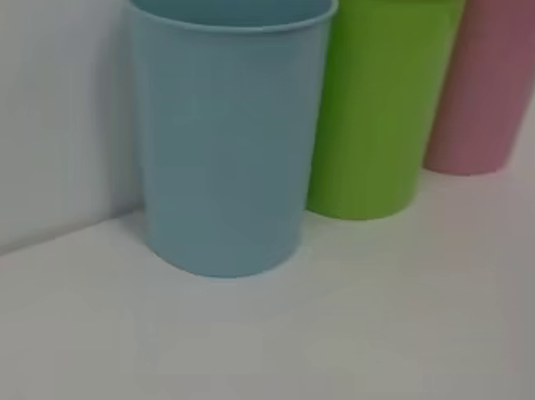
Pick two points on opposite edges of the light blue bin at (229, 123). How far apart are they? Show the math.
Actual size ≈ 14.9 cm
Opposite edges: (135, 124), (315, 124)
Apparent size = 315 − 135 = 180 px
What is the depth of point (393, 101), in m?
0.570
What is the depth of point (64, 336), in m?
0.506
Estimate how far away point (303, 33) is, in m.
0.447
